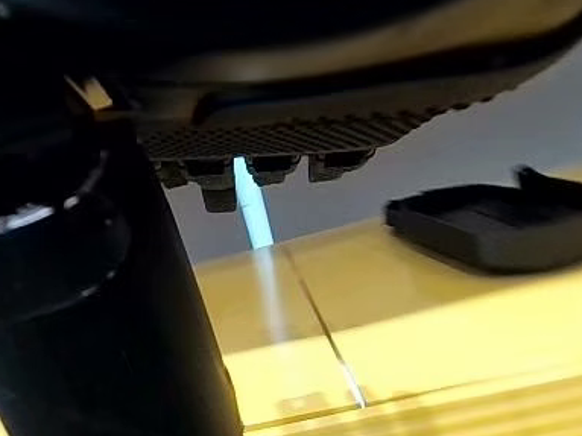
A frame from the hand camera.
The distance between the lens and the point at (154,362) is 5.7 centimeters.
When the point at (535,35) and the point at (543,274) are compared by distance to the camera, the closer is the point at (535,35).
Relative to the camera, the point at (9,252) sits at a depth of 4.8 centimeters.
The point at (173,324) appears at a camera distance of 6.0 centimeters.
